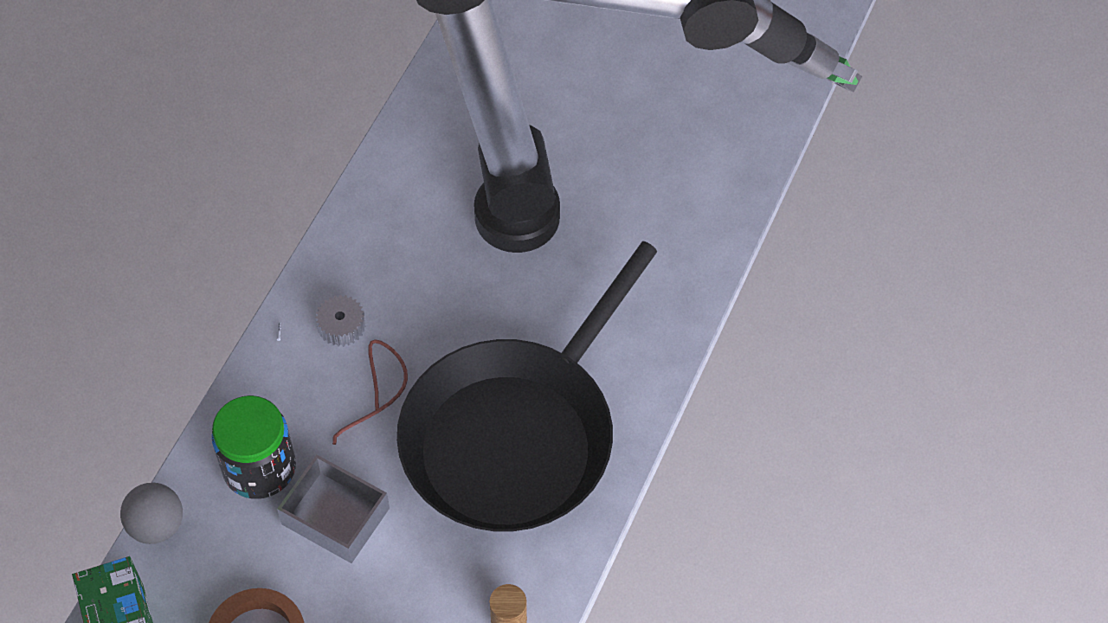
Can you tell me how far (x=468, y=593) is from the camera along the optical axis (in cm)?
205.9

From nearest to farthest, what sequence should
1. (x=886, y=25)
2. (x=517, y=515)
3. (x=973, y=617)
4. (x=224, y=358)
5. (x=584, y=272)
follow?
(x=517, y=515), (x=584, y=272), (x=973, y=617), (x=224, y=358), (x=886, y=25)

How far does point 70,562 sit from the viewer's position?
8.955 ft

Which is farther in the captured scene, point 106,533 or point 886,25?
point 886,25

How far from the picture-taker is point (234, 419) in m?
2.050

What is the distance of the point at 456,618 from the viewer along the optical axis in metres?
2.044

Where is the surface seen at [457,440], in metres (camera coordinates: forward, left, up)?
(2.149, 0.109, -0.146)

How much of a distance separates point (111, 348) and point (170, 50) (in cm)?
57.9

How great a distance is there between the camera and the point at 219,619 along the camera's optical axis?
6.615 ft

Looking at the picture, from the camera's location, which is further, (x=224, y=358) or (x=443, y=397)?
(x=224, y=358)

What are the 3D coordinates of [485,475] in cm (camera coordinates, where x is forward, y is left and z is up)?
(212.7, 7.7, -18.3)

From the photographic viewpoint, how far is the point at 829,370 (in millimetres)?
2897

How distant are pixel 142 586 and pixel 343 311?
0.394 metres

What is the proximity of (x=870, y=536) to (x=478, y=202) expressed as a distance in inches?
33.87

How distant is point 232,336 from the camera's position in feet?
9.590

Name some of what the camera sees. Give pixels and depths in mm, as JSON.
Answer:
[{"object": "pan", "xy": [512, 425], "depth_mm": 2159}, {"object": "jar", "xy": [253, 447], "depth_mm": 2033}]

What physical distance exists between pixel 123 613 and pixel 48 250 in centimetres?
117.4

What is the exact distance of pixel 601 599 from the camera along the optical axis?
2705 millimetres
